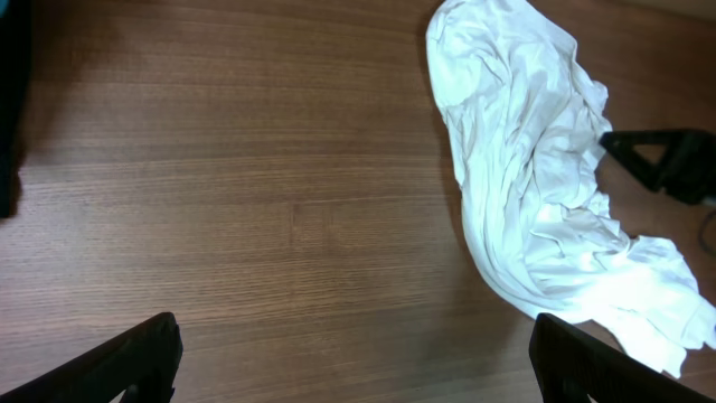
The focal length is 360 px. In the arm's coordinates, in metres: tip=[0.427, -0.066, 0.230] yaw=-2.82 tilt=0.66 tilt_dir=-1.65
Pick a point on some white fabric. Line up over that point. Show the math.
White fabric: at (520, 101)
Going straight down, the gripper lands at: (278, 275)
Error right in the picture ≈ 0.256 m
Error up in the picture ≈ 0.191 m
Picture right, in the arm's axes = (cos(yaw), sin(yaw)) = (cos(-2.82), sin(-2.82)) = (-0.949, -0.316)
Picture up, in the arm's axes = (-sin(yaw), cos(yaw)) = (0.316, -0.949)
Move = error right * picture right + error up * picture up = 0.256 * (-0.949, -0.316) + 0.191 * (0.316, -0.949) = (-0.183, -0.262) m
New position = tip + move = (0.427, -0.066) + (-0.183, -0.262) = (0.244, -0.328) m
Length of the move = sqrt((-0.183)^2 + (-0.262)^2) = 0.320 m
Lined up already (within 0.02 m)? 0.320 >= 0.02, so no
